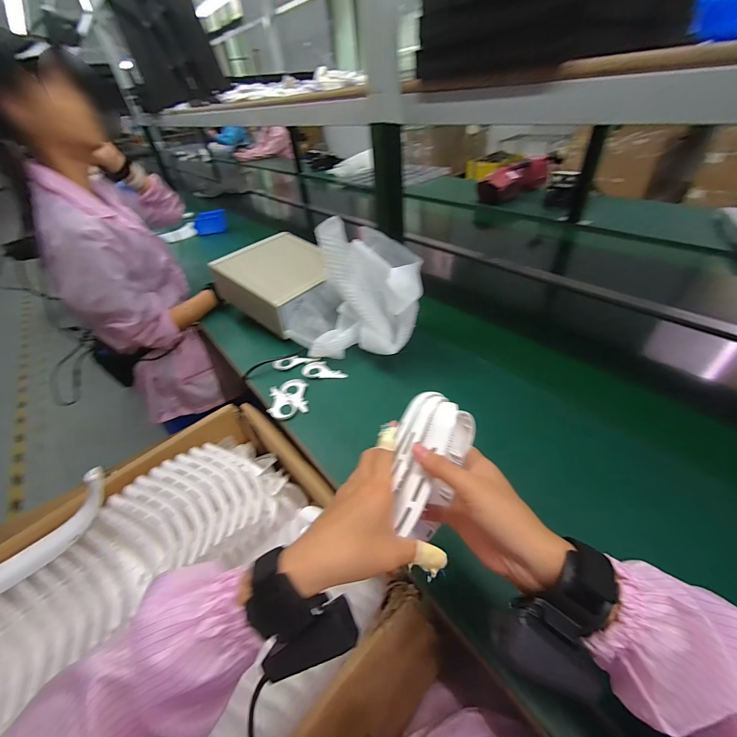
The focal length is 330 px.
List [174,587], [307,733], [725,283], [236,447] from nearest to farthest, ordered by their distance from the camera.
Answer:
[174,587] → [307,733] → [236,447] → [725,283]

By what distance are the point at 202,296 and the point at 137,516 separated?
0.598m

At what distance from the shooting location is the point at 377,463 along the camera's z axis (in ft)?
1.023

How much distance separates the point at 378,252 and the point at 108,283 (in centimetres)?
60.3

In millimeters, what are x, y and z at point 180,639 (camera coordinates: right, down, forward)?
(-119, 172, 207)

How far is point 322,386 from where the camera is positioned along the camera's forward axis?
650 millimetres

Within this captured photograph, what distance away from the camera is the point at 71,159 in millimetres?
735

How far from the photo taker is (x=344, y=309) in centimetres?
73.8

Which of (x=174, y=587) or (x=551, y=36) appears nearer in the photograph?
(x=174, y=587)

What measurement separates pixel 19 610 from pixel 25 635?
0.113 feet

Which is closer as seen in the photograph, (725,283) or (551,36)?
(551,36)

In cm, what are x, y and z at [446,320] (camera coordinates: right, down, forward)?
(17.7, -10.9, 74.6)

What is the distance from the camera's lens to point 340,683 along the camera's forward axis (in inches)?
12.18

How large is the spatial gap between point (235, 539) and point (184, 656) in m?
0.284

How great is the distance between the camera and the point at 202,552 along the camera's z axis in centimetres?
42.4

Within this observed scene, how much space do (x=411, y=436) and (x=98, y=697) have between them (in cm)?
27.2

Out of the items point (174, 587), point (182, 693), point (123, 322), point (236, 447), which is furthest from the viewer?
point (123, 322)

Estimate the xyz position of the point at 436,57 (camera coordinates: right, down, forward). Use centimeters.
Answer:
(9.6, -44.0, 46.2)

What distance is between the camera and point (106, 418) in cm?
126.3

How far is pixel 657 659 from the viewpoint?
0.202 m

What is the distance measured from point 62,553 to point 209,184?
7.759 feet

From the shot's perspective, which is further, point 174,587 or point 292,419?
point 292,419

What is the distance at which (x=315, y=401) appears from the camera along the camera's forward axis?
623 mm
